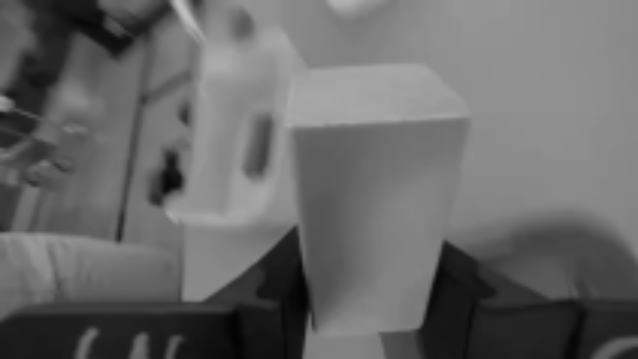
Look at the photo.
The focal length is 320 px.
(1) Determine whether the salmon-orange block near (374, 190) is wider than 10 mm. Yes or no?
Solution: Yes
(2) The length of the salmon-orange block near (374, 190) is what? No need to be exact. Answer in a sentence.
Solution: The object referred to as the salmon-orange block near (374, 190) is roughly 66 mm long.
